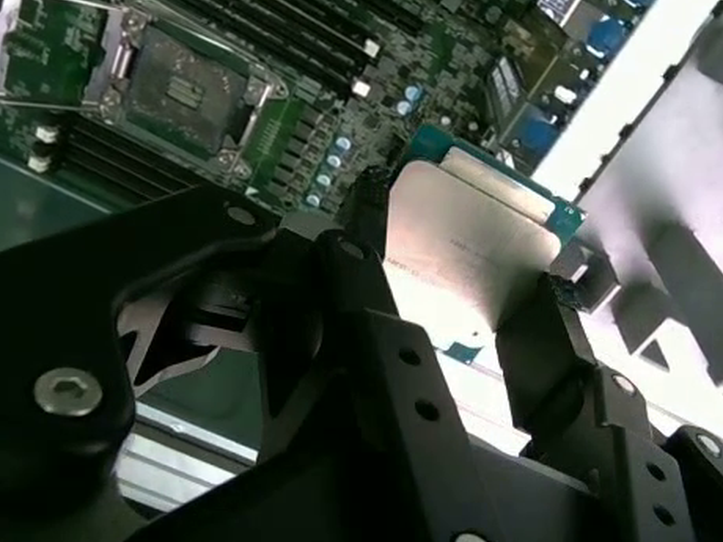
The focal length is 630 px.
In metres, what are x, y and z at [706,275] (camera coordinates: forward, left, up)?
(0.340, -0.196, -0.002)

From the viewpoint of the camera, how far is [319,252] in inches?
4.31

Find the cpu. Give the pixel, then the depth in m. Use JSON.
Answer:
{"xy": [467, 239], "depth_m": 0.143}

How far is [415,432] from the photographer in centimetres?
7.3

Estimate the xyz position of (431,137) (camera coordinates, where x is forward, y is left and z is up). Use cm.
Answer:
(13.6, -1.5, 2.9)

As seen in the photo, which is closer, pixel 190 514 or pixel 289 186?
pixel 190 514

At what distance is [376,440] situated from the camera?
7.4 centimetres

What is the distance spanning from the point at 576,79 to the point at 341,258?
6.64 inches

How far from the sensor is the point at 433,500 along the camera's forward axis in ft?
0.213

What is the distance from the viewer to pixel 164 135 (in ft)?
1.245

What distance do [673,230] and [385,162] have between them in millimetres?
190

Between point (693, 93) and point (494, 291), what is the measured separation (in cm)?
27.6

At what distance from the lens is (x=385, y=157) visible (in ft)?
1.224

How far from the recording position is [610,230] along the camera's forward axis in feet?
1.295

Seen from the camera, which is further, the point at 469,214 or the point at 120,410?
the point at 469,214

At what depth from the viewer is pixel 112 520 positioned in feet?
0.215

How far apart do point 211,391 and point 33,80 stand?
21.2 cm

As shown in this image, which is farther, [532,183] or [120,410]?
[532,183]
